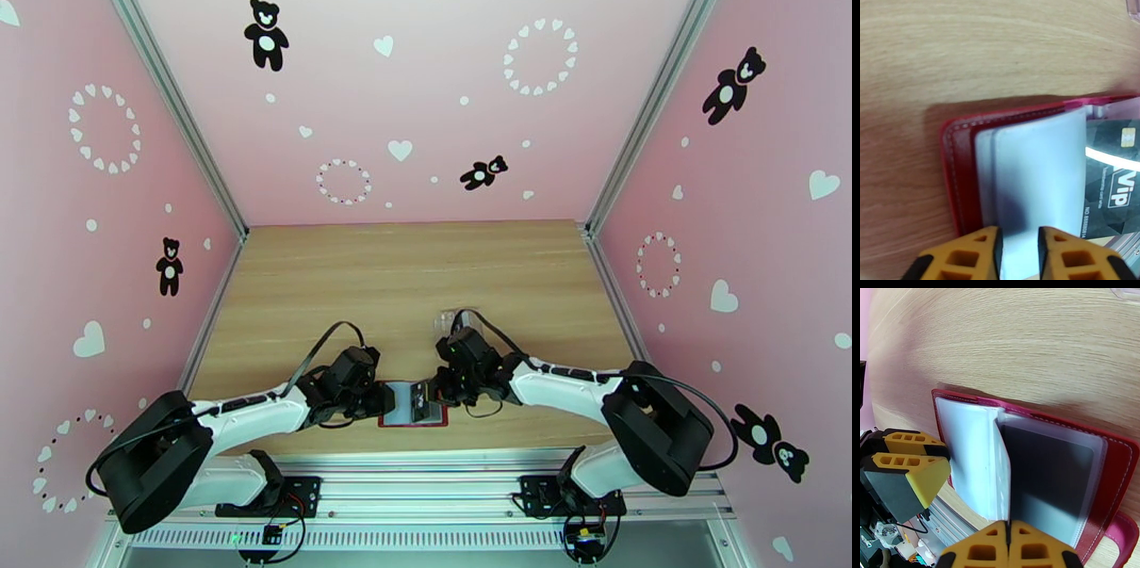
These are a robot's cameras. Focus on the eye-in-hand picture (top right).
Operator: For a straight-on approach to the grey sleeves @ (x=1035, y=173), what lateral and vertical repositioning does the gripper need first?
Robot: 0.006 m to the right; 0.024 m up
Operator: What advance is still needed to bring the fingertips level with the grey sleeves @ (x=1035, y=173)?
Robot: 0.016 m
